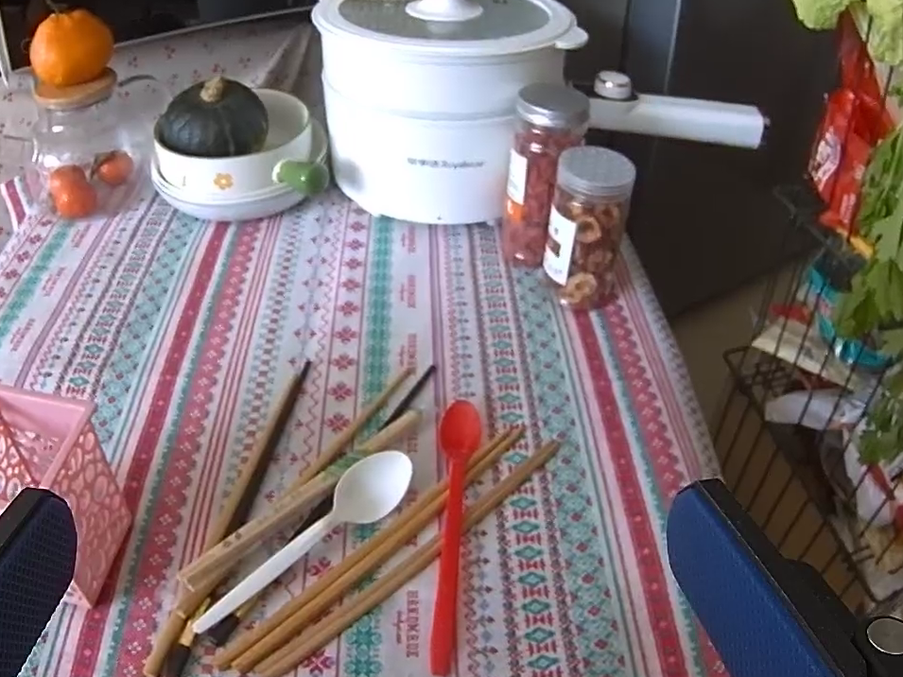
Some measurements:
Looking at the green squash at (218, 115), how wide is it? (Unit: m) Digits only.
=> 0.101
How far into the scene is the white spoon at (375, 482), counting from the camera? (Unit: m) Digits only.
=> 0.407
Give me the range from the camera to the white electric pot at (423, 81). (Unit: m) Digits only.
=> 0.543
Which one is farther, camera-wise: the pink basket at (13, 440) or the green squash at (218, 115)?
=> green squash
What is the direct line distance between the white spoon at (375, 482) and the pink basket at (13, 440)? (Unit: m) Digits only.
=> 0.219
